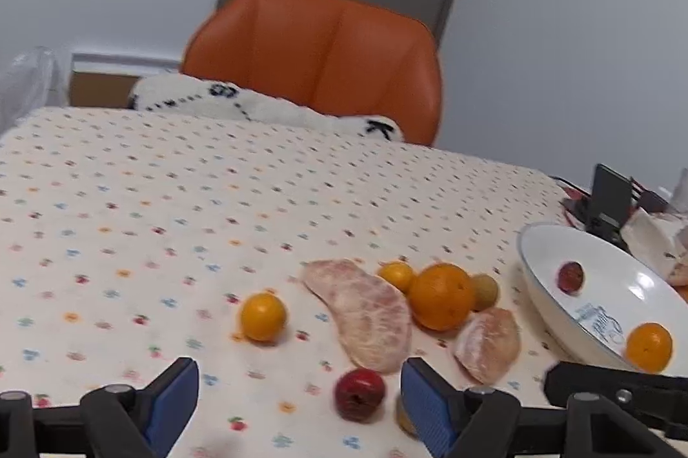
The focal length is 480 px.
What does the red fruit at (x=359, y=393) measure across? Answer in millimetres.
25 millimetres
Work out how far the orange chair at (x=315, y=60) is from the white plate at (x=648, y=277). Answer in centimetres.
68.9 centimetres
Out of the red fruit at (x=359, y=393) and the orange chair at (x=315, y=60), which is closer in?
The red fruit
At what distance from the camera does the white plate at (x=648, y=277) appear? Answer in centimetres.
37.4 centimetres
